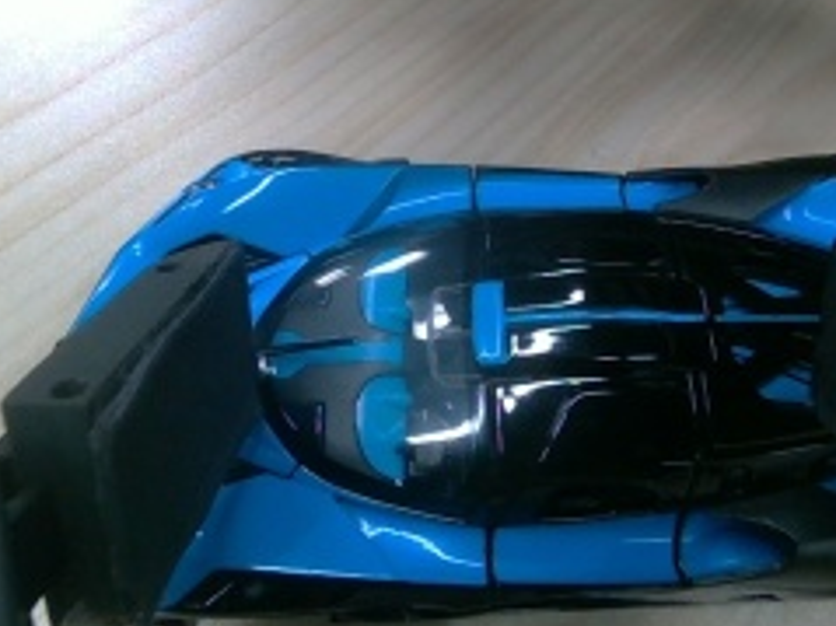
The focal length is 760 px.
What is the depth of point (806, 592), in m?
0.10
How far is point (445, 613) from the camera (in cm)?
9.7
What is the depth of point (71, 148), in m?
0.15
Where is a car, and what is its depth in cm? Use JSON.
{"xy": [540, 438], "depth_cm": 9.4}
